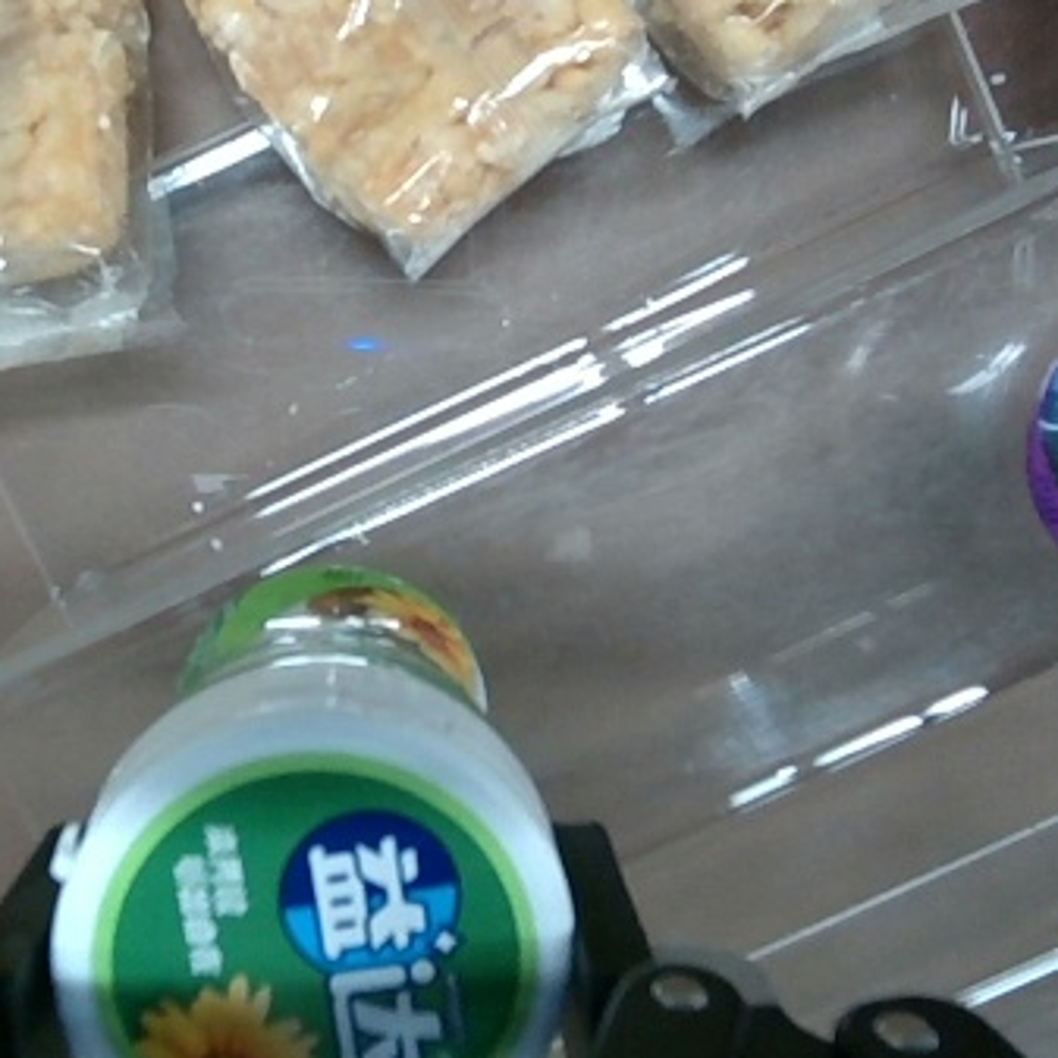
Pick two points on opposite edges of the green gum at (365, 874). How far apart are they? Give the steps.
Real size ≈ 5.3 cm
Edge pixels: (60, 1024), (534, 792)
Apparent size = √((534 − 60)² + (1024 − 792)²) = 528 px
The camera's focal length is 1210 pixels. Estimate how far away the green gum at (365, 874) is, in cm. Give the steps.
Distance from the camera = focal length × real size ÷ apparent size = 1210 × 5.3 ÷ 528 = 12.1 cm
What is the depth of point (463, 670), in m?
0.184
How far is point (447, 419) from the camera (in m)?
0.291
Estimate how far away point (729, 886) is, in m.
0.300
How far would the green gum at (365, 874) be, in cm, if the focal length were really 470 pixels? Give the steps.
Distance from the camera = focal length × real size ÷ apparent size = 470 × 5.3 ÷ 528 = 4.7 cm
